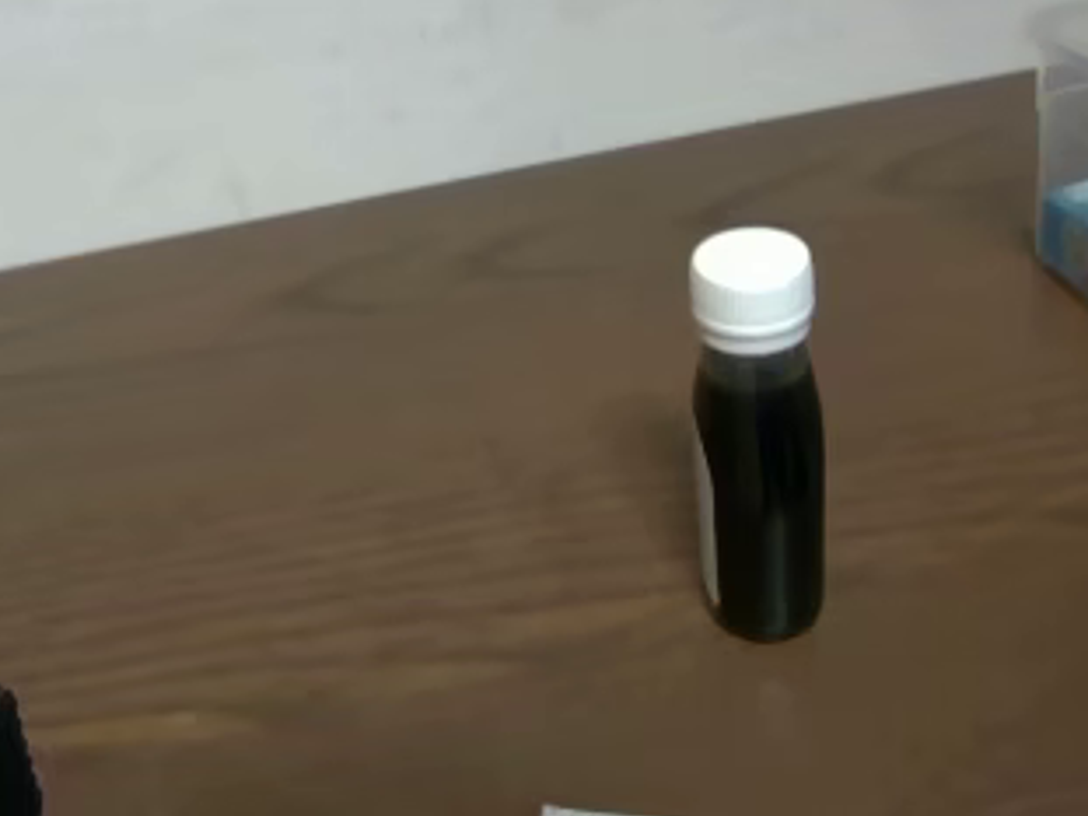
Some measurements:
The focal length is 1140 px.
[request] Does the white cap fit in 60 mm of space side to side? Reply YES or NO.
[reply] YES
